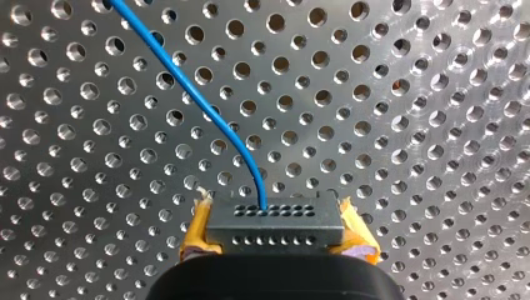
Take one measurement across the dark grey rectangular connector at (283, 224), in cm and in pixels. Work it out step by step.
Real span ~ 4.1 cm
Opposite edges: (207, 228), (341, 222)
Span in the image = sqrt((341 - 207)**2 + (228 - 222)**2) = 134 px
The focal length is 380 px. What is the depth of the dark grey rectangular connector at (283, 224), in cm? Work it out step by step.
Distance = focal length * real span / span in the image = 380 * 4.1 / 134 = 11.6 cm
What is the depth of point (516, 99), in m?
0.20
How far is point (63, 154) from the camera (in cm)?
21.2
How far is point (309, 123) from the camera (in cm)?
20.6
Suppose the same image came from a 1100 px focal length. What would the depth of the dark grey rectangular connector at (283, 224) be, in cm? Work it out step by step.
Distance = focal length * real span / span in the image = 1100 * 4.1 / 134 = 33.7 cm
